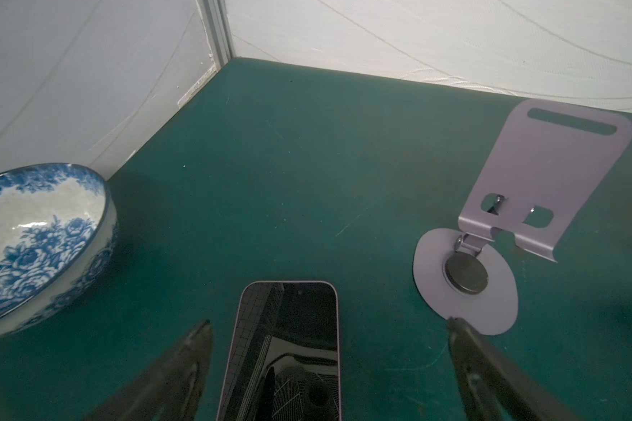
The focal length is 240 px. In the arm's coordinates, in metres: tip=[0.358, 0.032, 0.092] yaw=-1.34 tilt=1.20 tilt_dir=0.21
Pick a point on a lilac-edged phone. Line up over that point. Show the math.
Lilac-edged phone: pixel (287, 348)
Where the gripper would land: (325, 370)
Error right in the picture: about -0.025 m
Error up in the picture: about 0.011 m
Picture right, in the arm's axes = (cos(yaw), sin(yaw)) = (cos(-1.34), sin(-1.34)) = (0.229, -0.973)
Picture up, in the arm's axes = (-sin(yaw), cos(yaw)) = (0.973, 0.229)
Move = error right * picture right + error up * picture up = -0.025 * (0.229, -0.973) + 0.011 * (0.973, 0.229) = (0.005, 0.027) m
Target = tip + move = (0.358, 0.032) + (0.005, 0.027) = (0.363, 0.059) m
Length of the move = sqrt(0.005^2 + 0.027^2) = 0.027 m
Lined up before the move (within 0.02 m)? 0.027 >= 0.02, so no
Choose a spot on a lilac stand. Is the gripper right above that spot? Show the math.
Lilac stand: pixel (511, 213)
Where the gripper would land: (325, 370)
Error right in the picture: about 0.119 m
Error up in the picture: about 0.071 m
Picture right, in the arm's axes = (cos(yaw), sin(yaw)) = (cos(-1.34), sin(-1.34)) = (0.229, -0.973)
Picture up, in the arm's axes = (-sin(yaw), cos(yaw)) = (0.973, 0.229)
Move = error right * picture right + error up * picture up = 0.119 * (0.229, -0.973) + 0.071 * (0.973, 0.229) = (0.096, -0.100) m
Target = tip + move = (0.358, 0.032) + (0.096, -0.100) = (0.454, -0.068) m
Length of the move = sqrt(0.096^2 + (-0.100)^2) = 0.139 m
Lined up (within 0.02 m)? 0.139 >= 0.02, so no
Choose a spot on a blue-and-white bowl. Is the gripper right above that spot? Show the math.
Blue-and-white bowl: pixel (45, 232)
Where the gripper would land: (325, 370)
Error right in the picture: about -0.229 m
Error up in the picture: about 0.085 m
Picture right, in the arm's axes = (cos(yaw), sin(yaw)) = (cos(-1.34), sin(-1.34)) = (0.229, -0.973)
Picture up, in the arm's axes = (-sin(yaw), cos(yaw)) = (0.973, 0.229)
Move = error right * picture right + error up * picture up = -0.229 * (0.229, -0.973) + 0.085 * (0.973, 0.229) = (0.030, 0.242) m
Target = tip + move = (0.358, 0.032) + (0.030, 0.242) = (0.388, 0.274) m
Length of the move = sqrt(0.030^2 + 0.242^2) = 0.244 m
Lined up (within 0.02 m)? 0.244 >= 0.02, so no
